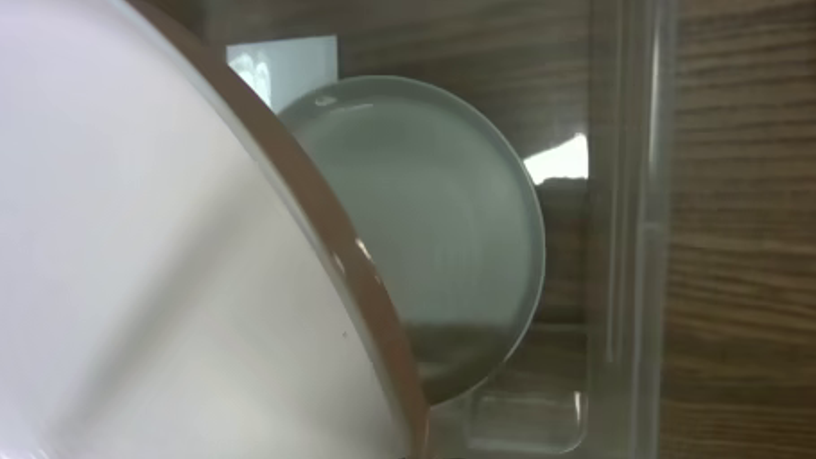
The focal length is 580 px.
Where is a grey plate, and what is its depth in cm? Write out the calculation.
Pixel: (416, 160)
Endpoints: (368, 77), (512, 351)
Span in the image = √((512 − 368)² + (351 − 77)²) = 310 px
Actual span ≈ 18.3 cm
Depth = focal length × actual span / span in the image = 580 × 18.3 / 310 = 34.2 cm
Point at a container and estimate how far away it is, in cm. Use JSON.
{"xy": [540, 34], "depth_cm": 31.8}
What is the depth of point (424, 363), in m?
0.356
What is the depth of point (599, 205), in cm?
32.1
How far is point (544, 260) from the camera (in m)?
0.332
